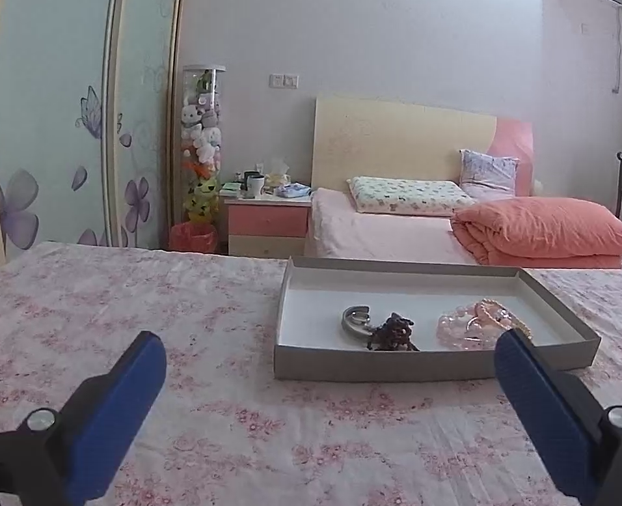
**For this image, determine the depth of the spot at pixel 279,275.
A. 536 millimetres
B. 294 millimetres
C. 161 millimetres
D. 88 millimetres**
A

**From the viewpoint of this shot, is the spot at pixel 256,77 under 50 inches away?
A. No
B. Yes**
A

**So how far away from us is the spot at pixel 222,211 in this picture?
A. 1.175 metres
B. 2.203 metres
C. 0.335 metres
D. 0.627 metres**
B

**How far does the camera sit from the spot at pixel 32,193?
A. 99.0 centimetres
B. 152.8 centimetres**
A

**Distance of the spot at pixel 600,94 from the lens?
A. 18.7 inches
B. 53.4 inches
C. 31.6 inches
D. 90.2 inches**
D

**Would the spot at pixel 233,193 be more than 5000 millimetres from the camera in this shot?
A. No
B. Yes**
A

